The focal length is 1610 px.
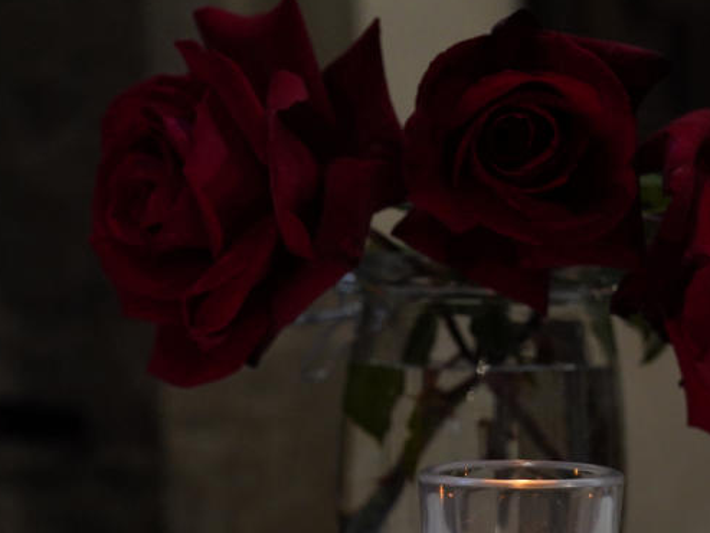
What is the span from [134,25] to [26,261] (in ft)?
0.98

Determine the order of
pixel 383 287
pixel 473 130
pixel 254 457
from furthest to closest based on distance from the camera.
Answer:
pixel 254 457 > pixel 383 287 > pixel 473 130

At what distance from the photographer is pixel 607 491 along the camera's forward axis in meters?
0.62

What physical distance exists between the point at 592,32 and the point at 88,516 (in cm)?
88

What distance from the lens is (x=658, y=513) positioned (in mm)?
2156

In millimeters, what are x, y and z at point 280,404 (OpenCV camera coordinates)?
(-82, 151, 1776)

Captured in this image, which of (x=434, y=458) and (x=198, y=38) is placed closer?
(x=434, y=458)

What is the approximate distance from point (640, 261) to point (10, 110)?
4.01 feet

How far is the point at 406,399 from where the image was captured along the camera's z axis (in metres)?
0.83

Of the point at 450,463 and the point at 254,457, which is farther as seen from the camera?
the point at 254,457

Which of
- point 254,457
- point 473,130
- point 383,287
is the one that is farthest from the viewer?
point 254,457

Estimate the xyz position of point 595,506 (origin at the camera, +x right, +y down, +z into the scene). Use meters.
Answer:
(0.09, 0.09, 0.61)

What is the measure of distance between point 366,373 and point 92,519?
39.3 inches

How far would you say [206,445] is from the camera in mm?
1744

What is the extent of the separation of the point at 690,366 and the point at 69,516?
1.20 metres

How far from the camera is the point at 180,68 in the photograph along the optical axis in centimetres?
175

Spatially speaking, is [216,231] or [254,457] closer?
[216,231]

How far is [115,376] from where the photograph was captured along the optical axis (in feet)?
5.86

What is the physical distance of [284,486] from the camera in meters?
1.78

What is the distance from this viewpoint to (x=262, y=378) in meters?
1.77

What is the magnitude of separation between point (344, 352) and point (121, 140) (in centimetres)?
20

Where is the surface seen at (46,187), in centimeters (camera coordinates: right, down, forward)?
(-34, -9, 183)

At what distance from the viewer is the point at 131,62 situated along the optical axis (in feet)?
5.76
